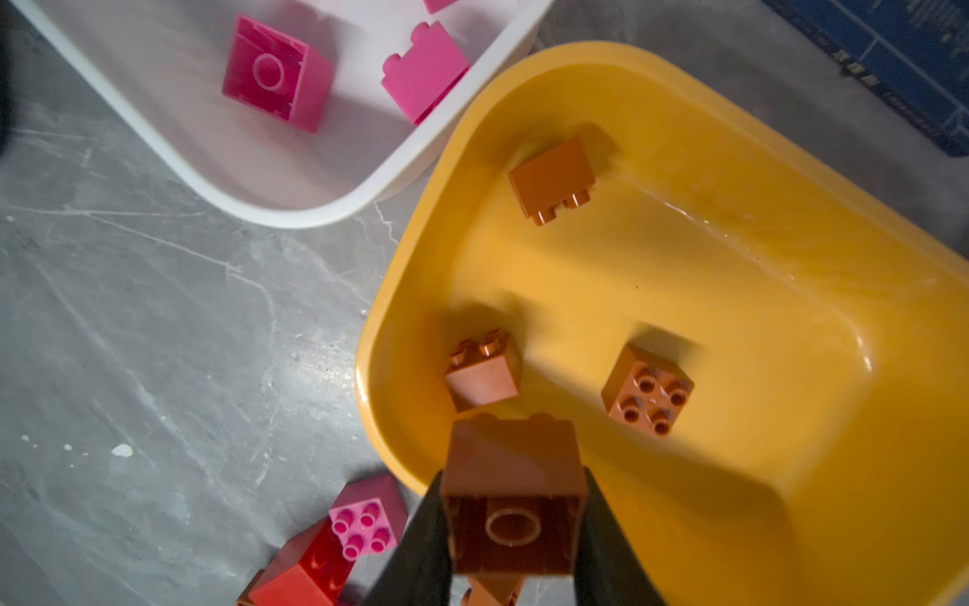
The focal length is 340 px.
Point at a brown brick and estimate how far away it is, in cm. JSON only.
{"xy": [511, 467], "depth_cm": 7.6}
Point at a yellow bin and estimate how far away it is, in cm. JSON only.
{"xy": [707, 273], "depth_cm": 17.4}
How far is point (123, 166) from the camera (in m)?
0.182
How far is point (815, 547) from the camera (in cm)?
16.6
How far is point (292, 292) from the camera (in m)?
0.191
